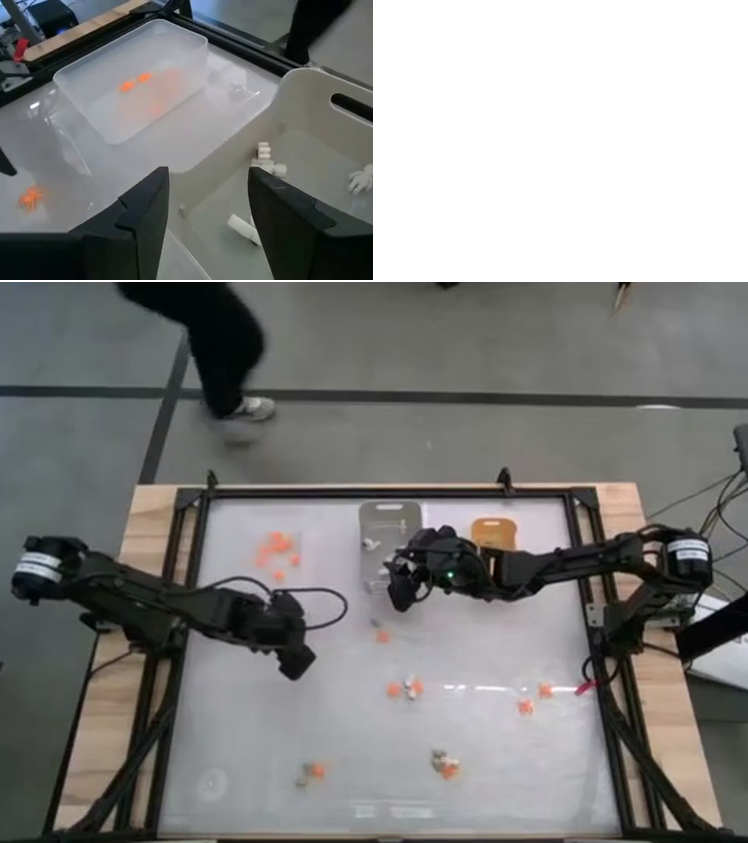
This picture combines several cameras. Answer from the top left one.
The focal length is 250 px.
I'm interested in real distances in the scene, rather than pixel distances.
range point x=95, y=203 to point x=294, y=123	0.234 m.
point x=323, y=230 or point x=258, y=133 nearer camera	Point x=323, y=230.
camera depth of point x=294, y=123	0.276 m.
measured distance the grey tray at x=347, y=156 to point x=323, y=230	0.230 m.
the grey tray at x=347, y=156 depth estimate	0.250 m.
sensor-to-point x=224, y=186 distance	0.258 m.
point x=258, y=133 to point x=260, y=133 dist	0.003 m.
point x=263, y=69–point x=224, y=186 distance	0.206 m.
